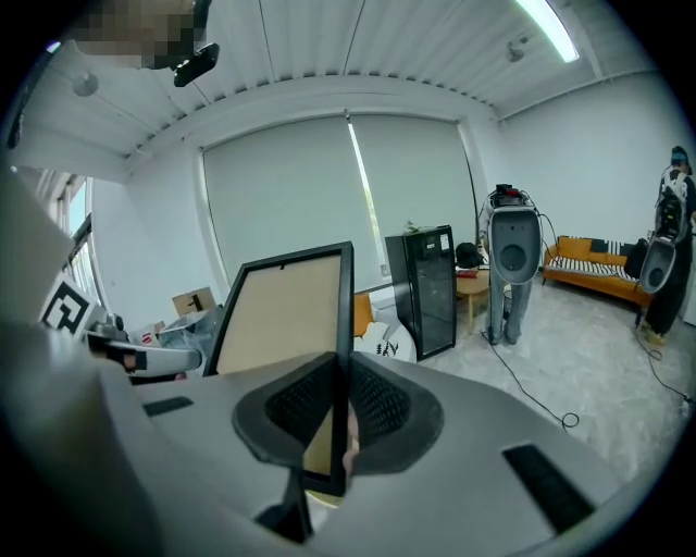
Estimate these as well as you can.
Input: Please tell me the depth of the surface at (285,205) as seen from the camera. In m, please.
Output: roughly 1.58 meters
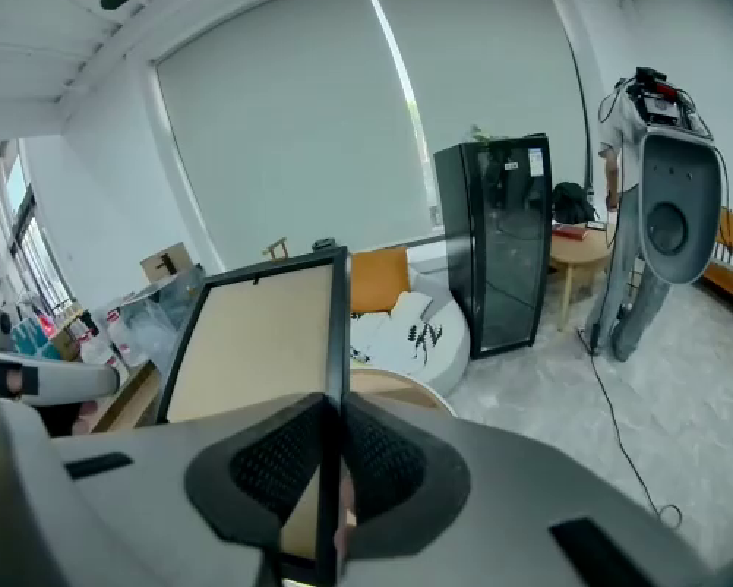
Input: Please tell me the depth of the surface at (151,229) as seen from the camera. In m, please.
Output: roughly 1.21 meters
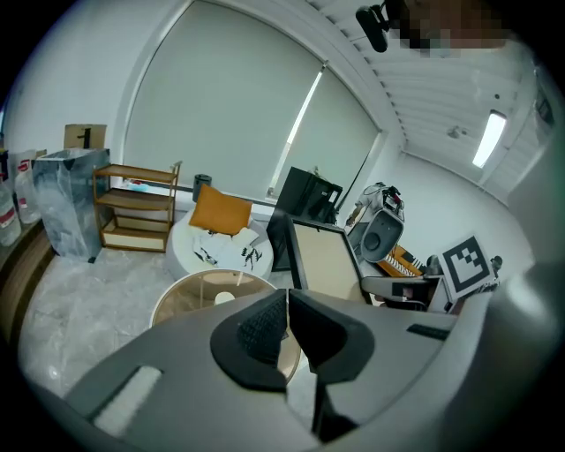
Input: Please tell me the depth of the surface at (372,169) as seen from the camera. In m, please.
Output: roughly 2.21 meters
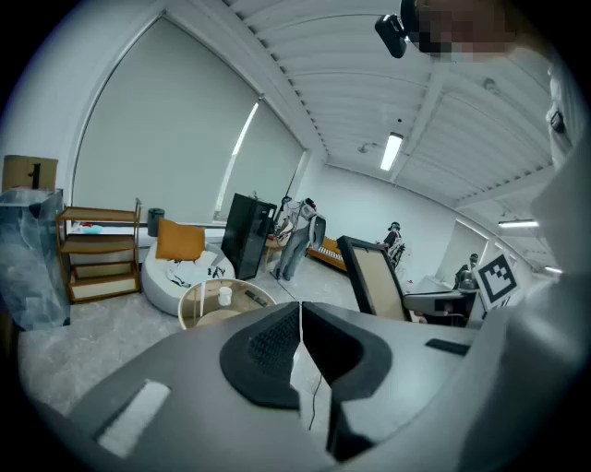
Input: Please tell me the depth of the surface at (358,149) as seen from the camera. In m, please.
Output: roughly 2.16 meters
